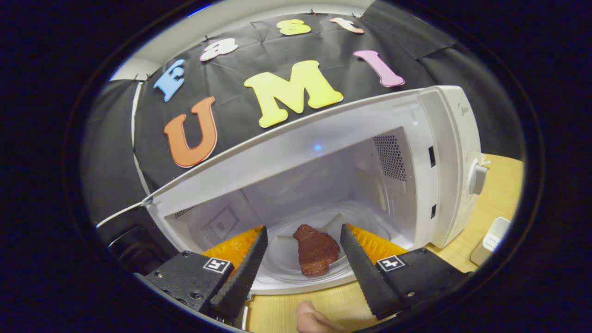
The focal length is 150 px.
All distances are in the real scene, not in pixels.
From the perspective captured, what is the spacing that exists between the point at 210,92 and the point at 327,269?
0.82 m

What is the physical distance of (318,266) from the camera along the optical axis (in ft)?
0.58

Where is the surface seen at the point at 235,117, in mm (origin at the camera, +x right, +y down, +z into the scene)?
(-254, -242, 530)

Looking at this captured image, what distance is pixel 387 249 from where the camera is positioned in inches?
3.25

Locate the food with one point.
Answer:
(316,249)

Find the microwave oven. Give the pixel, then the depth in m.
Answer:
[416,152], 0.113 m

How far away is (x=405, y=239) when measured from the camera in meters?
0.16

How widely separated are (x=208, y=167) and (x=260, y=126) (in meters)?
0.47

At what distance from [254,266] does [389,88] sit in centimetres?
77.6

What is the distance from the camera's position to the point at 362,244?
97 millimetres

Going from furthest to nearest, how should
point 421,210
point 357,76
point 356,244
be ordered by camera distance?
point 357,76 > point 421,210 > point 356,244

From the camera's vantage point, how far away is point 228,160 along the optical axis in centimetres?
10.8

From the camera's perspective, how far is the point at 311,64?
499mm

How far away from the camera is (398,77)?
453mm

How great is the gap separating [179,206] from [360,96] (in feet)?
2.19

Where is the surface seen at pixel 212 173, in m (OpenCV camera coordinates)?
(-0.071, 0.003, 0.110)

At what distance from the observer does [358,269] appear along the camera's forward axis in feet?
0.26

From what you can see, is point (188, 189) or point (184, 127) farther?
point (184, 127)

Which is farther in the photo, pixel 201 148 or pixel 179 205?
pixel 201 148
